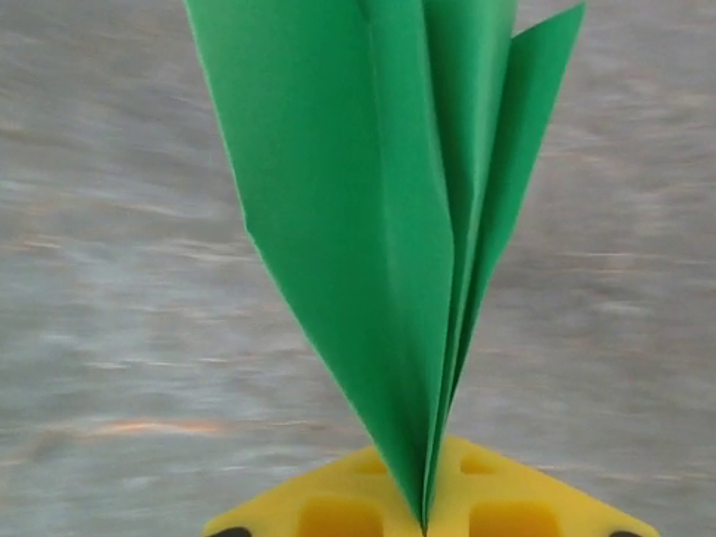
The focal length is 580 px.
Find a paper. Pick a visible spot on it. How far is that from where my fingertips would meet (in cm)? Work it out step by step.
Where the fingertips would meet: pixel (431, 465), depth: about 9.3 cm
Paper: pixel (383, 105), depth: about 7.5 cm
Ahead = object depth - fingertip depth = 7.5 - 9.3 = -1.8 cm
Right of the fingertips: about -0.6 cm
Down from the fingertips: about -5.4 cm
Distance = sqrt(ahead^2 + right^2 + down^2) = sqrt((-1.8)^2 + (-0.6)^2 + (-5.4)^2) = 5.7 cm
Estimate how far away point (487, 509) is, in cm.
7.0
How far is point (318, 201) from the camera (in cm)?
7.0
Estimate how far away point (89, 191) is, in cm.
30.0
